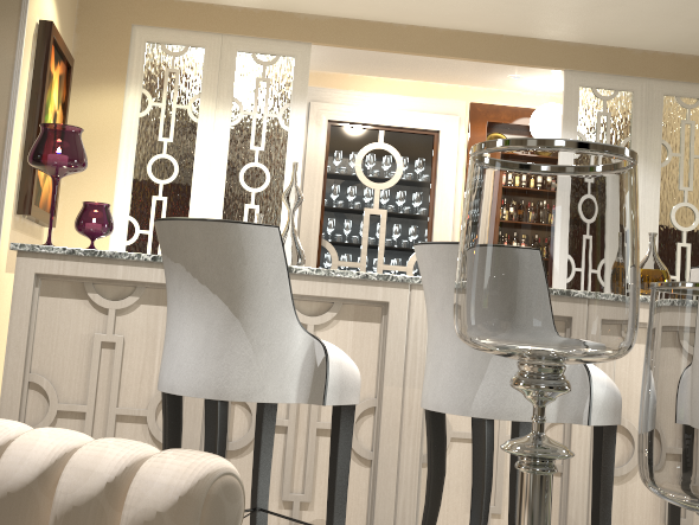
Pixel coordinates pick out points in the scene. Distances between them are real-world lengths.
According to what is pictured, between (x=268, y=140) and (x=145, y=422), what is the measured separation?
189 cm

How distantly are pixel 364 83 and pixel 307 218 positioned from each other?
2.91ft

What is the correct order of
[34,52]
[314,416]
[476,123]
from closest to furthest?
[314,416] < [34,52] < [476,123]

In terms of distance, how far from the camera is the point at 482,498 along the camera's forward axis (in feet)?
8.21

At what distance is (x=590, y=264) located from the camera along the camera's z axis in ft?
4.49

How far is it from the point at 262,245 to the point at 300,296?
66 cm

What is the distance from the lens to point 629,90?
4815 mm

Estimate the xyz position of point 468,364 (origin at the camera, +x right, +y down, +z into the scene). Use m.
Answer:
(0.28, 0.24, 2.53)

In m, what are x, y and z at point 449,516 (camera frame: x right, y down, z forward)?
(0.29, 0.73, 3.10)

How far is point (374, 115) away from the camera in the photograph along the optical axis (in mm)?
6171

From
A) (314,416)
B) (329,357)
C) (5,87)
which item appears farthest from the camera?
(5,87)

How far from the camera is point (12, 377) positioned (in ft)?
9.60

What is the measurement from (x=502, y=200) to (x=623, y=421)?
1.95m

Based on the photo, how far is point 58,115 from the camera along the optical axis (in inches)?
159

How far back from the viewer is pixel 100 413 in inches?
118

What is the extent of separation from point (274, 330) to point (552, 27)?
2668mm

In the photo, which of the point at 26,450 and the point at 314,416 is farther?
the point at 314,416

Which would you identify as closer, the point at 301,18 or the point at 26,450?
the point at 26,450

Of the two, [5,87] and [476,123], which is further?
[476,123]

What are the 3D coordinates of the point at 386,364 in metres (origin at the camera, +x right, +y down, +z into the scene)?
(0.11, 0.29, 3.06)

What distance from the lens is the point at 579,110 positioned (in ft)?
15.7

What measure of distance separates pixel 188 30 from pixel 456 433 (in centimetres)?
234

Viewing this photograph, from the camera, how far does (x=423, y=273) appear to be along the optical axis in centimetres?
264
